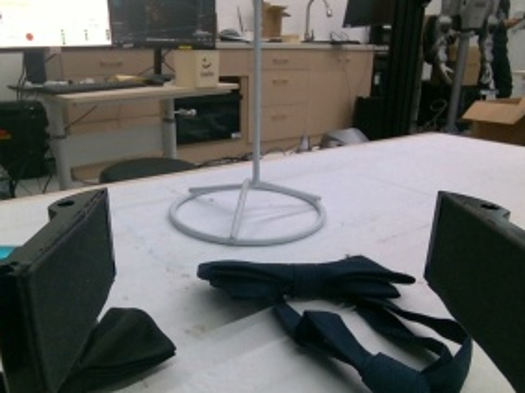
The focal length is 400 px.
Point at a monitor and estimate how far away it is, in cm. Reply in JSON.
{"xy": [162, 6], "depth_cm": 185.8}
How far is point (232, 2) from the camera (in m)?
2.963
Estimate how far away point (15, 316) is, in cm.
6.4
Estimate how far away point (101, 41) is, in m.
1.712
